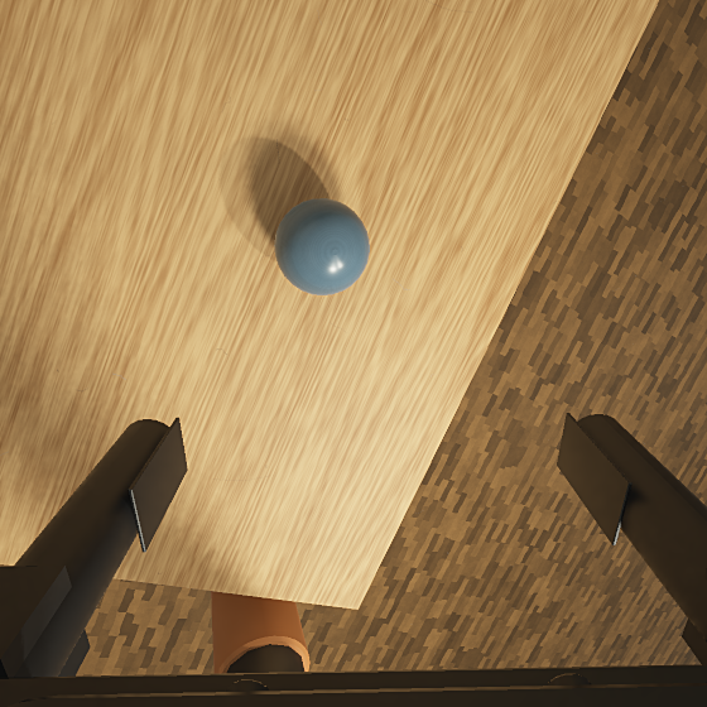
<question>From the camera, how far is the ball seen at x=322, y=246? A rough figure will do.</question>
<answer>About 1 foot.</answer>
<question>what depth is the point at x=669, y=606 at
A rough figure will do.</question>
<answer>I'd say 7 feet.</answer>
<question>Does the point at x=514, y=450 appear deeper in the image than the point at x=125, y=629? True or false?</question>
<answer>True</answer>
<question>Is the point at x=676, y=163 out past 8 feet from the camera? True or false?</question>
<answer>False</answer>
